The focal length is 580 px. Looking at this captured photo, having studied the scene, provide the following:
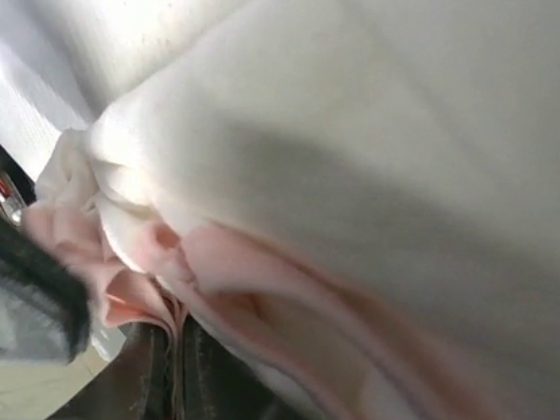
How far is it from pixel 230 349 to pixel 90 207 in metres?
0.047

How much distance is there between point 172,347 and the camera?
110 millimetres

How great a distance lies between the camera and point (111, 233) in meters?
0.125

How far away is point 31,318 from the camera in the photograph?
0.339 ft

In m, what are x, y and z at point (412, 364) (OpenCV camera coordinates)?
(0.022, 0.026, 0.101)

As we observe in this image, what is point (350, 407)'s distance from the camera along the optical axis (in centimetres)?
10.8

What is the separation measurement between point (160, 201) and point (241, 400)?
0.177 feet

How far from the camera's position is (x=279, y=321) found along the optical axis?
4.45 inches

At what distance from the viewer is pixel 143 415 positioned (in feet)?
0.244

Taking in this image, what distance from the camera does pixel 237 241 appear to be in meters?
0.114

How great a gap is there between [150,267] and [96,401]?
0.143 feet

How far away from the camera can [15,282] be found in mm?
102

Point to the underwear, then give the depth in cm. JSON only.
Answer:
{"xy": [245, 292], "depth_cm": 11.4}

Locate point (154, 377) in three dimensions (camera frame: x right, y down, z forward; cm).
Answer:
(-2.1, 2.7, 9.1)

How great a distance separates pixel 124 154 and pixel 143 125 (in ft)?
0.039
